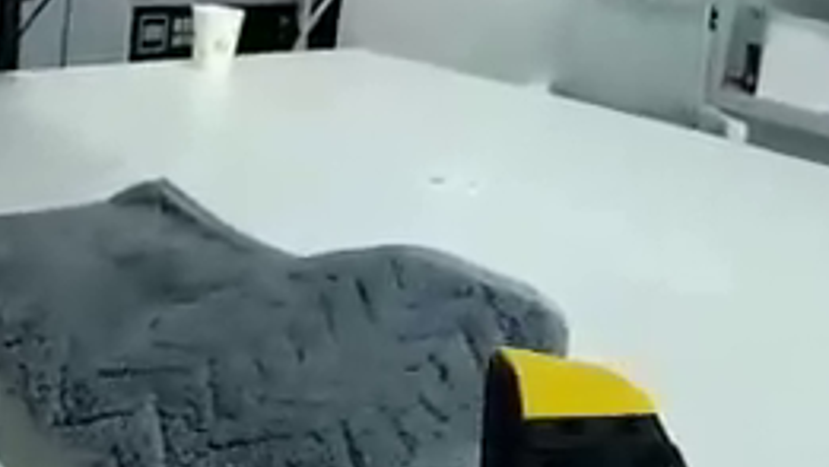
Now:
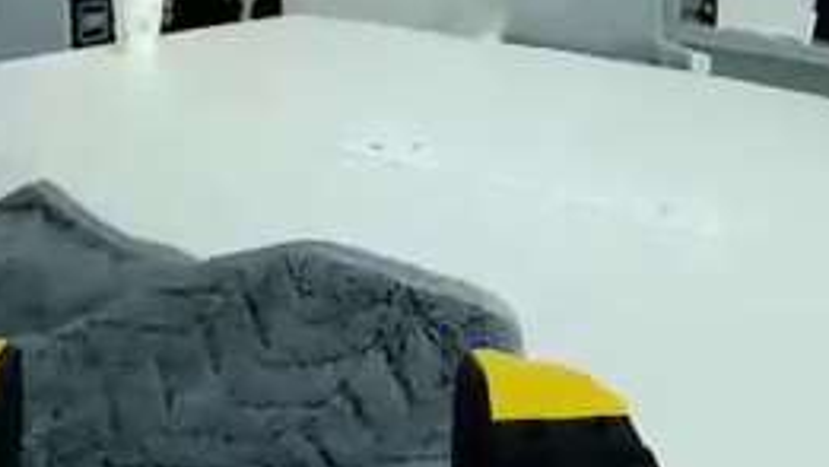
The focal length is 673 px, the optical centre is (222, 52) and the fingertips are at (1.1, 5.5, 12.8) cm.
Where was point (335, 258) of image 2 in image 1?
[426, 259]
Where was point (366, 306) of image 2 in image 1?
[451, 297]
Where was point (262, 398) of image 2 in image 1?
[371, 361]
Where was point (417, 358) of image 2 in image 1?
[489, 340]
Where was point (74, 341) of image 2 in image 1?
[220, 309]
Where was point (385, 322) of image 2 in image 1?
[466, 311]
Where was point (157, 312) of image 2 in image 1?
[282, 292]
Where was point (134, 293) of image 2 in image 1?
[259, 278]
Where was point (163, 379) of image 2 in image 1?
[291, 342]
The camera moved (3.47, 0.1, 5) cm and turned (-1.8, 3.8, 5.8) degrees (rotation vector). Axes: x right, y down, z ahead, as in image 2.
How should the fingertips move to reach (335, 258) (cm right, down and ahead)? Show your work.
Same point in image 1: (426, 259)
Lens distortion: too large to triangulate
Depth ≈ 19.7 cm
Right of the camera ≈ 3.4 cm
Down from the camera ≈ 6.3 cm
Offset = (right, down, depth) - fingertips = (3.4, 6.3, 19.7) - (1.1, 5.5, 12.8) = (2.3, 0.8, 6.9) cm
Between the fingers? no
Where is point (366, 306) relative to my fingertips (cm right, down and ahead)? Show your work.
Same point in image 1: (451, 297)
Lens distortion: too large to triangulate
Depth ≈ 17.9 cm
Right of the camera ≈ 4.1 cm
Down from the camera ≈ 7.2 cm
Offset = (right, down, depth) - fingertips = (4.1, 7.2, 17.9) - (1.1, 5.5, 12.8) = (3.0, 1.7, 5.1) cm
Between the fingers? no
